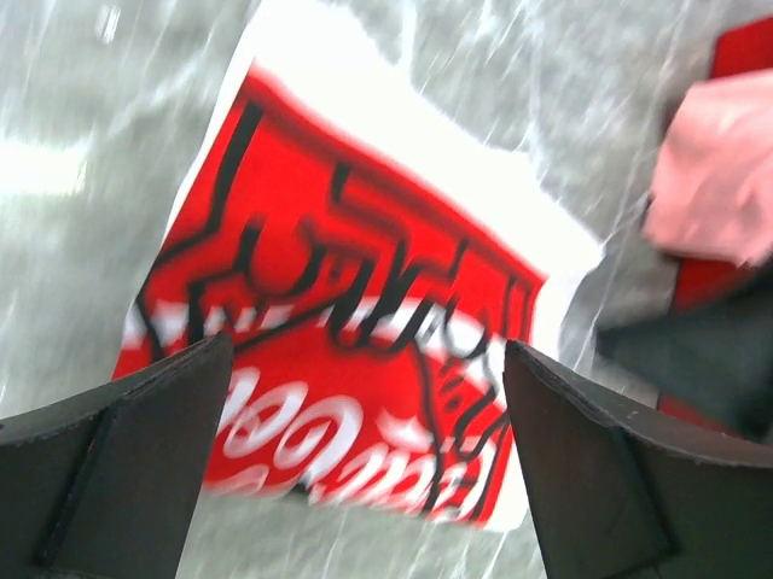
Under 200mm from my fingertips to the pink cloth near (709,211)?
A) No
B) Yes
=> A
